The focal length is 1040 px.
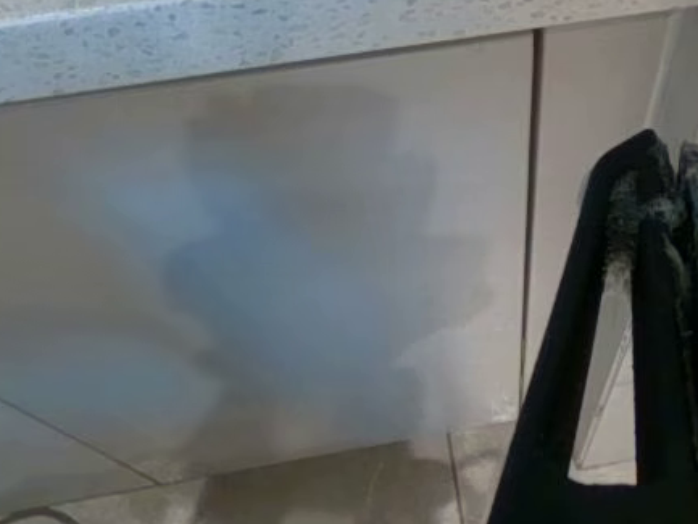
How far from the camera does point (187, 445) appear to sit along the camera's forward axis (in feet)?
2.878

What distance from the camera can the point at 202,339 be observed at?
636 mm

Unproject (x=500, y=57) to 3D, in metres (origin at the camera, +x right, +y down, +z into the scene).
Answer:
(0.054, -0.073, 0.365)

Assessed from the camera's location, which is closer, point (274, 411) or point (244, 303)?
point (244, 303)

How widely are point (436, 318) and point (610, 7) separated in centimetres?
35.4

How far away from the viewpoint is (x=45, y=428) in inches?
30.34

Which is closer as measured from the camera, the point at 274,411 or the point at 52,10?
the point at 52,10

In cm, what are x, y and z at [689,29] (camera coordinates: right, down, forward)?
(11.8, -8.1, 34.4)

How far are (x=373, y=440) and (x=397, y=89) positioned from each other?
1.988 feet

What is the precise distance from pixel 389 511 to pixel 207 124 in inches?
25.90

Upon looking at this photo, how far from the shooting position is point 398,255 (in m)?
0.544

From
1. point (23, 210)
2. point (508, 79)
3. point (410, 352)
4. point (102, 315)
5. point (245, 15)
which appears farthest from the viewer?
point (410, 352)

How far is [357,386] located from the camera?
2.552 ft

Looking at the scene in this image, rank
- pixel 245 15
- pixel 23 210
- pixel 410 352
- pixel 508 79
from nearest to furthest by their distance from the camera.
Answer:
pixel 245 15
pixel 508 79
pixel 23 210
pixel 410 352

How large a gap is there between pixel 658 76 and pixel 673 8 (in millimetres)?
70

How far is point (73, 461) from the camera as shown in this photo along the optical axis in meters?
0.871

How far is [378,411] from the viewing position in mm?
848

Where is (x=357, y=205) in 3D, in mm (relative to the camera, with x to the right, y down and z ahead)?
(6, -26, 477)

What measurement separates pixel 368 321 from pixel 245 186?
0.208 metres

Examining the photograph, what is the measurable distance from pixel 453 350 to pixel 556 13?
0.430 meters

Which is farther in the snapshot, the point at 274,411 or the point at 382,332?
the point at 274,411

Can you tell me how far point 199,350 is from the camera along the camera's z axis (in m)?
0.655

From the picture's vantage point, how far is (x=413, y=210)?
1.617ft
